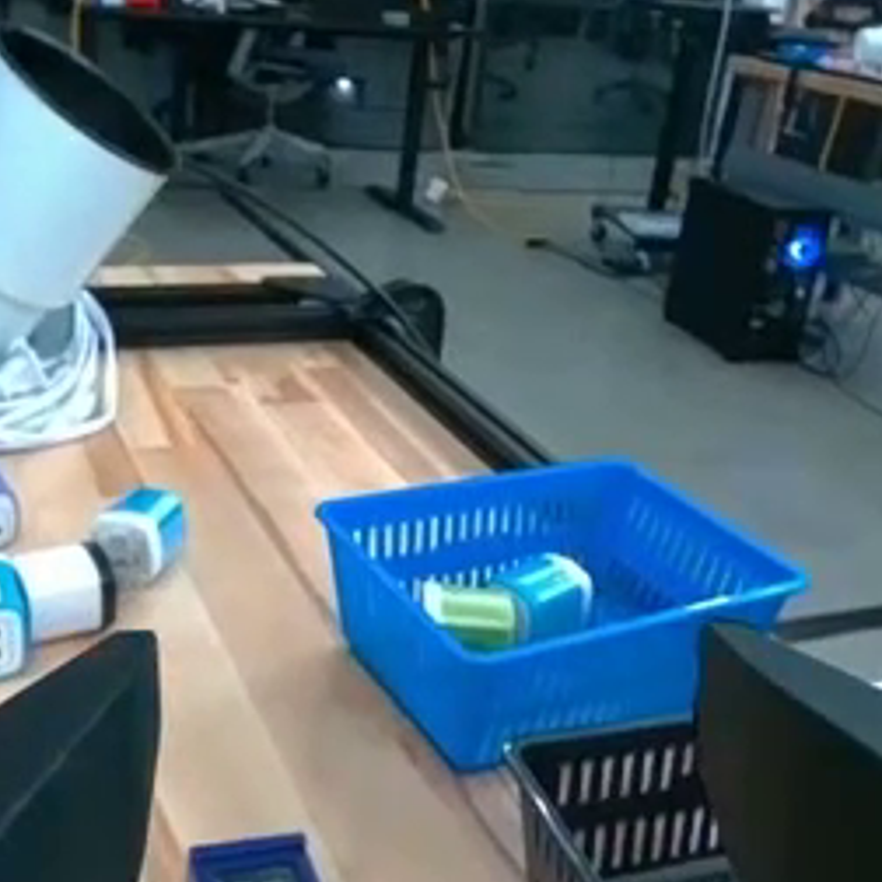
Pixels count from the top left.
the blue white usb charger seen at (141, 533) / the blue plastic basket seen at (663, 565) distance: 0.21 meters
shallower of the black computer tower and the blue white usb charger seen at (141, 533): the blue white usb charger
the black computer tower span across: 0.43 meters
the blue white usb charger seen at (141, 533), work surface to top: 0.03 meters
